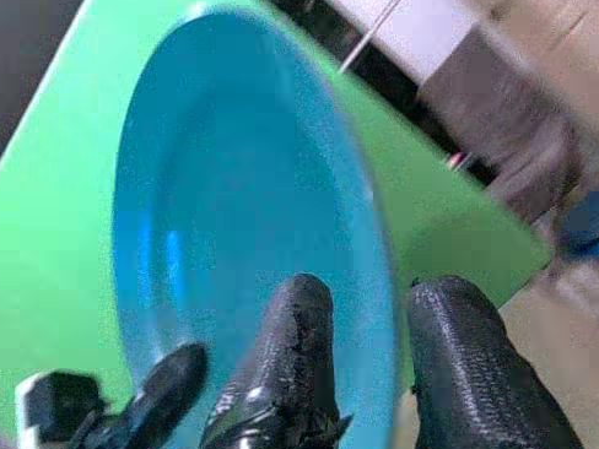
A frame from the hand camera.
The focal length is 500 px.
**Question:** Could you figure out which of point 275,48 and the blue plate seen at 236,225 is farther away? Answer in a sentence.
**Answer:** In terms of distance to the camera, between point 275,48 and the blue plate seen at 236,225 the larger belongs to the blue plate seen at 236,225.

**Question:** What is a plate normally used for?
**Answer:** A plate is normally used for serving and eating food.

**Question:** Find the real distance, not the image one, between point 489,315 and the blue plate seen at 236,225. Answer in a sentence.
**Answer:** The distance separating point 489,315 and the blue plate seen at 236,225 is roughly 159 mm.

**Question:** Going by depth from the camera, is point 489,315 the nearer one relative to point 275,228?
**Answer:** yep

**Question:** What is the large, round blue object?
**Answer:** A blue plate

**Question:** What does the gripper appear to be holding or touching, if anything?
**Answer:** The blue plate

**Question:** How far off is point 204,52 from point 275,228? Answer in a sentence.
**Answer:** Point 204,52 lies at a distance from point 275,228 of about 73 mm.

